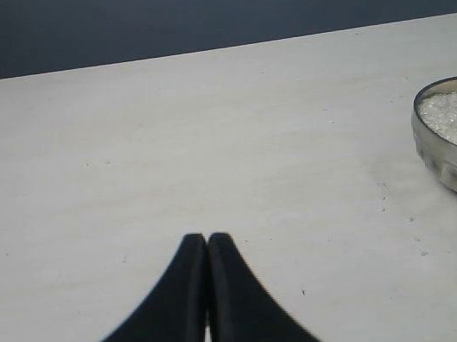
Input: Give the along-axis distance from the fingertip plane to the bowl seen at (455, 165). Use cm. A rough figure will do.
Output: That'd be 22 centimetres.
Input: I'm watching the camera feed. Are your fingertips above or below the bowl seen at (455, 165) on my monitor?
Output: The fingertips appear below the bowl seen at (455, 165) in the image.
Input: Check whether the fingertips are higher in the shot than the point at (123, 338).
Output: Yes.
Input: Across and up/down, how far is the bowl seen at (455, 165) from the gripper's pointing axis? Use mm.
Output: The in-plane displacement from the gripper axis to the bowl seen at (455, 165) amounts to 202 millimetres right and 59 millimetres down.
